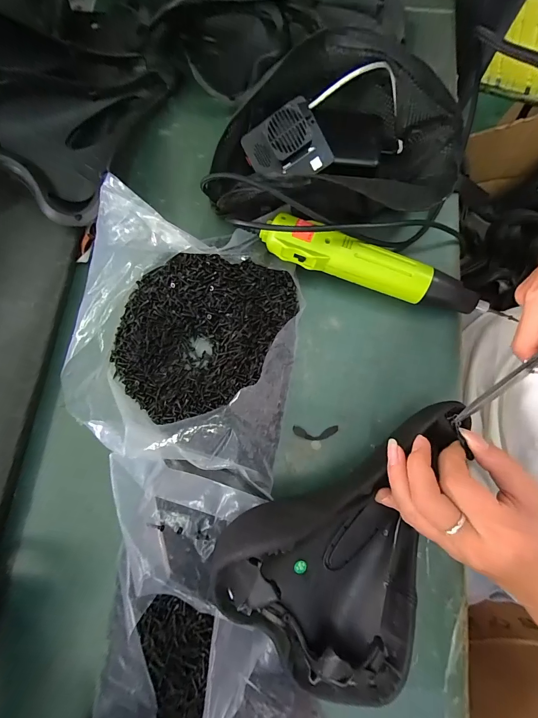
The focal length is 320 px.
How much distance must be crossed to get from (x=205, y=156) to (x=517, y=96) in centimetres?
75.6

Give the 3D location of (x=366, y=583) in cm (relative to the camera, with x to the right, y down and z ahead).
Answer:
(8.1, 18.7, 26.9)

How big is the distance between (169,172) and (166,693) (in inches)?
20.68

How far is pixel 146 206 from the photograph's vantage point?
320mm

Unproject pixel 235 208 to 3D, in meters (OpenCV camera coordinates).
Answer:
(-0.036, -0.163, 0.348)

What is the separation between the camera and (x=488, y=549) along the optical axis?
0.218 m

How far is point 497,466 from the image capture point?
0.811 ft

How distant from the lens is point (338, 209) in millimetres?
358

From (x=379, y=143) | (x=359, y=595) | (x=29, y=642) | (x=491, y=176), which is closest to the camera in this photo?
(x=359, y=595)

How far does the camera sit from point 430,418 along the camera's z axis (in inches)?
11.52

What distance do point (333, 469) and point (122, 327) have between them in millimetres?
263

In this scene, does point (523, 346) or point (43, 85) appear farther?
point (43, 85)

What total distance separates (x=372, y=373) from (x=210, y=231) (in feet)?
0.820

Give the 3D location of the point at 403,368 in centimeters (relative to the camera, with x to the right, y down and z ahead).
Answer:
(14.4, 1.0, 34.4)

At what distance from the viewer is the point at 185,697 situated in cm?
26.3

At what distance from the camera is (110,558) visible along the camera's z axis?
0.306 metres

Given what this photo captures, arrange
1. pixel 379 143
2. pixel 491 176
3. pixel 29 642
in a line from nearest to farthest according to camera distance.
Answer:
pixel 29 642 → pixel 379 143 → pixel 491 176

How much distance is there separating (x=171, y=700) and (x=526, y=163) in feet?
3.613

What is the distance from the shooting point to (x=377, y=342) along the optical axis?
350mm

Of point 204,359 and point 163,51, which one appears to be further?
point 163,51

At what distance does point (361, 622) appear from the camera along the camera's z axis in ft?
0.860

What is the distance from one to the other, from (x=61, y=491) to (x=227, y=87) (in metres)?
0.552

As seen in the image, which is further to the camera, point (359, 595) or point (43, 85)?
point (43, 85)
